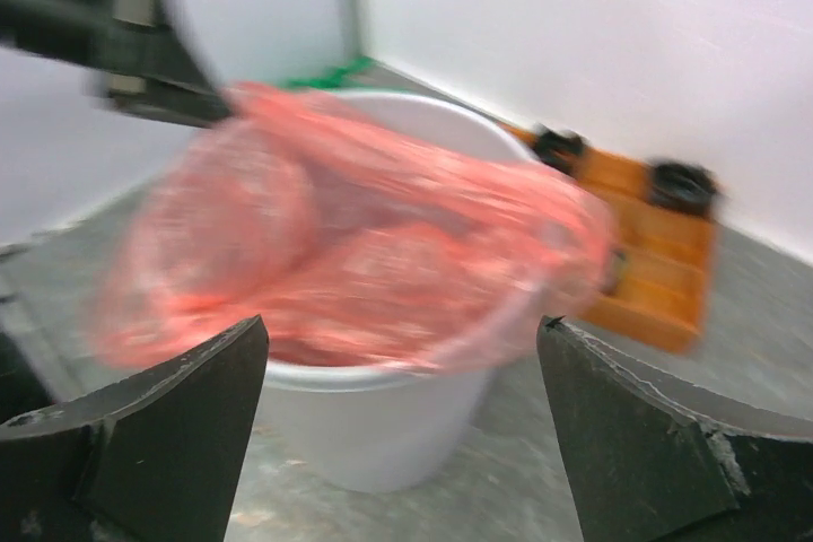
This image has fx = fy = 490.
### Distance from the jaw tips to the trash bag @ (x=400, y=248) along the approach axis? No need to be exact. Write numbers in words.
Seven centimetres

